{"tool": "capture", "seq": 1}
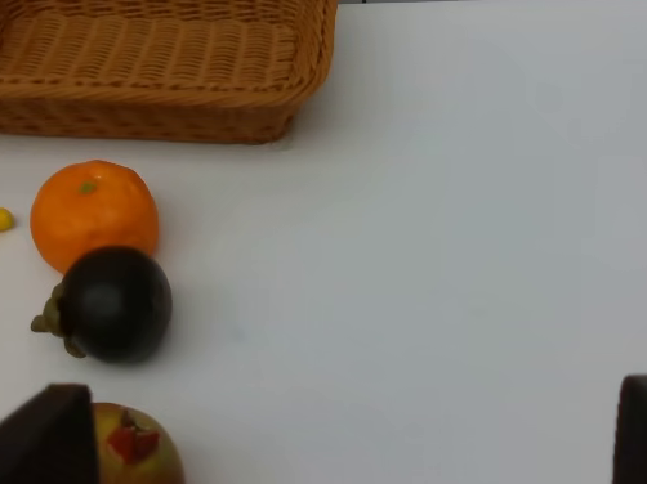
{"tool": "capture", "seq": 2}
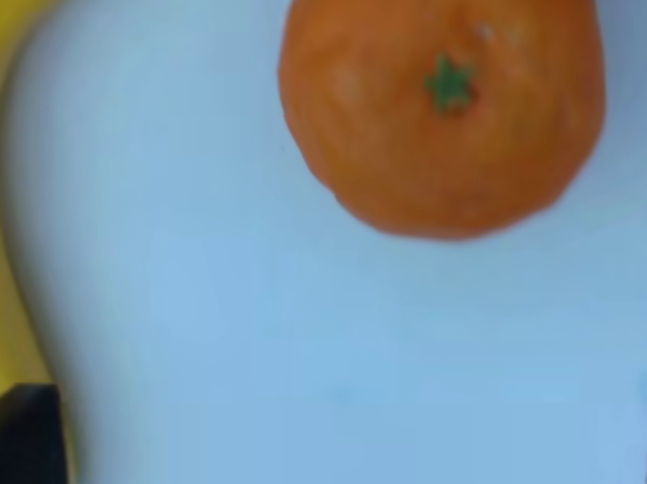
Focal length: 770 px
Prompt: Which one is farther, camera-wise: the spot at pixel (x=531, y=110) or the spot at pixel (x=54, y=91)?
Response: The spot at pixel (x=54, y=91)

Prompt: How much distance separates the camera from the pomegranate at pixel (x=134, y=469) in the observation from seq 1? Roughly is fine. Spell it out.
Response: Three hundred twenty-four millimetres

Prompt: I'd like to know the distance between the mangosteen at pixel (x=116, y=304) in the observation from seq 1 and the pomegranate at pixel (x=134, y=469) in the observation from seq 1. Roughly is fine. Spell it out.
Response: Ninety-nine millimetres

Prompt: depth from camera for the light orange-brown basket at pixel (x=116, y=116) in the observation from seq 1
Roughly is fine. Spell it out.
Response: Five hundred twenty millimetres

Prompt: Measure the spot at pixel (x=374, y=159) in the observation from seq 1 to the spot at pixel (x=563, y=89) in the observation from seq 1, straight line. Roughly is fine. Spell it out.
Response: One hundred sixty-one millimetres

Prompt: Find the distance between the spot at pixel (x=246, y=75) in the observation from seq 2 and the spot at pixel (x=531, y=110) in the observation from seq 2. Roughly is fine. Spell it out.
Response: Eighty-five millimetres

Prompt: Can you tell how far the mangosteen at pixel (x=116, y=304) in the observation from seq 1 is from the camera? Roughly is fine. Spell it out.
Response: Three hundred ninety-seven millimetres

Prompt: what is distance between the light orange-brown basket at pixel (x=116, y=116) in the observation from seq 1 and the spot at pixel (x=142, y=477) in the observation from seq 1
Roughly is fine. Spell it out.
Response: Two hundred seventy-four millimetres

